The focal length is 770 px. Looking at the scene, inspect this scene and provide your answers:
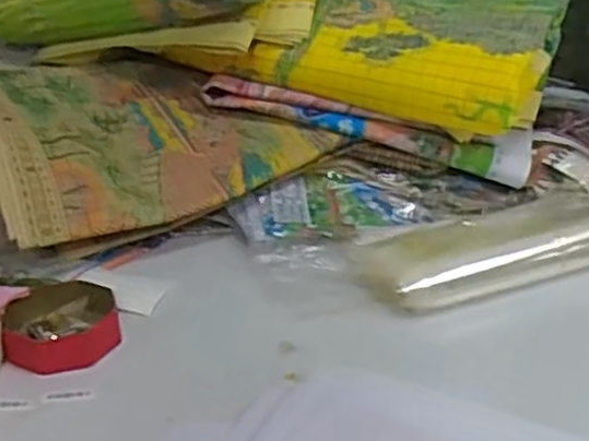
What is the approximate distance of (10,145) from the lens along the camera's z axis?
2.944 ft

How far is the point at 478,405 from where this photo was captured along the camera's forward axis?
698 mm

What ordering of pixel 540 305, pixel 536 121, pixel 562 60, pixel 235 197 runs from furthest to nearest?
pixel 562 60, pixel 536 121, pixel 235 197, pixel 540 305

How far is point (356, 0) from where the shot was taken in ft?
3.583

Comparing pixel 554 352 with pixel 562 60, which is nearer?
pixel 554 352

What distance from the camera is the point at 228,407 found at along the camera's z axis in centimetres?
70.5

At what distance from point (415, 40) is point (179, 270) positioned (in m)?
0.431

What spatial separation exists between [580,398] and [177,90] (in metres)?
0.677

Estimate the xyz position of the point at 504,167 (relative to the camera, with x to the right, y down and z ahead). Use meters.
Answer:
(0.270, -0.069, 1.003)

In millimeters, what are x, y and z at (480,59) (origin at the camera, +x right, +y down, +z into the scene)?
(230, -201, 958)

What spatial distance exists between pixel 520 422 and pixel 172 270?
17.12 inches

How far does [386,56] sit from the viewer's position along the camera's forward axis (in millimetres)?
1011

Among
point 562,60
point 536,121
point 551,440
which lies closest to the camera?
point 551,440

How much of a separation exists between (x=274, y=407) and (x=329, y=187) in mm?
406

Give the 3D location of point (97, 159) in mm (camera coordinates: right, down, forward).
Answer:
(-256, -79, 980)

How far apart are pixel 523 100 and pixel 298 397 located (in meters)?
0.543

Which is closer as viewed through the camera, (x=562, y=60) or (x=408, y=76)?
(x=408, y=76)

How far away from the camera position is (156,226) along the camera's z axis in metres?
0.942

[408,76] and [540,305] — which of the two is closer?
[540,305]

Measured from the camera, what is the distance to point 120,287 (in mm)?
872

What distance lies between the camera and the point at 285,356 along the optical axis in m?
0.773

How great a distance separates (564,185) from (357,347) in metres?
0.412

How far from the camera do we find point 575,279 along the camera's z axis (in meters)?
0.872
